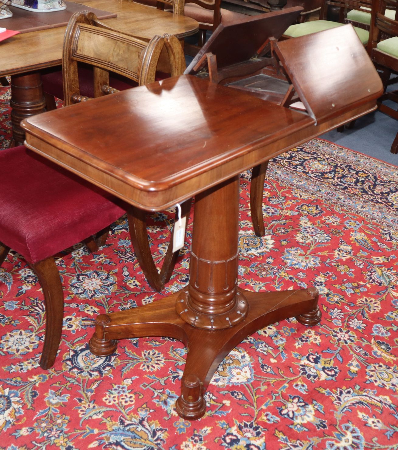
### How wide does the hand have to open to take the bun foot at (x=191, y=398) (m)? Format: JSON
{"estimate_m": 0.07}

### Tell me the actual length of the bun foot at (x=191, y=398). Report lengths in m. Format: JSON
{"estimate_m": 0.12}

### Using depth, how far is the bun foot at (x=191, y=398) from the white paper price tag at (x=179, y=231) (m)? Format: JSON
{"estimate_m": 0.47}

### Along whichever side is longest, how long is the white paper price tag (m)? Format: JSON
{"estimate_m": 0.12}

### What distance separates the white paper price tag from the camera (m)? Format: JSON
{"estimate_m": 2.02}

